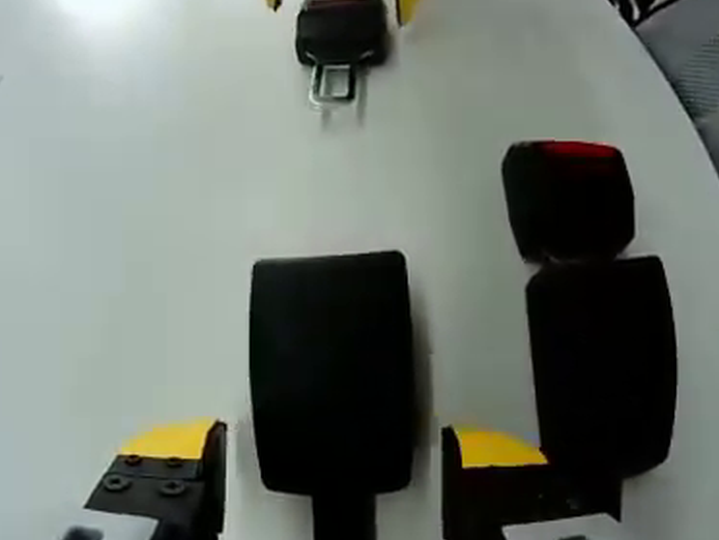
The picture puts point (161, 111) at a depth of 199 mm.
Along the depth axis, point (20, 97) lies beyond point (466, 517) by 157 mm.
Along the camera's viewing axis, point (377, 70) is 199 mm out.
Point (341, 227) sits 164 mm from the camera.
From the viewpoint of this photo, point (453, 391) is 137 mm away.
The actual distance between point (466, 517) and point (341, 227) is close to 119 mm.
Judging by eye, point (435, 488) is 124 mm from the camera.
